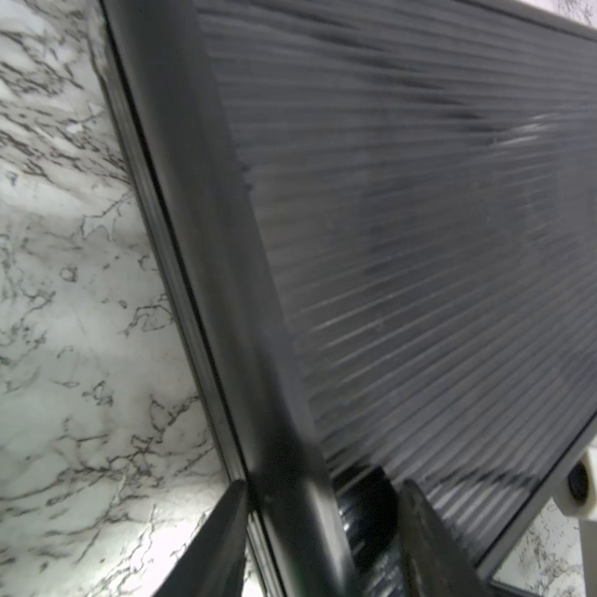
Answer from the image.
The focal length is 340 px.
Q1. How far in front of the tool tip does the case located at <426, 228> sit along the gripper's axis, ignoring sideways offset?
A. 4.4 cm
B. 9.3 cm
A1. A

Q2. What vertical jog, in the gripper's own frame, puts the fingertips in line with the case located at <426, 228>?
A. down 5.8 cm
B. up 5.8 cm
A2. B

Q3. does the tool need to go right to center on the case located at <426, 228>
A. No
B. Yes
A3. B

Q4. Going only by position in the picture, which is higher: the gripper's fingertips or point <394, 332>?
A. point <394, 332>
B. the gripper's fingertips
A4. A

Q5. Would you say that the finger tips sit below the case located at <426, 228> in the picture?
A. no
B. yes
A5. B

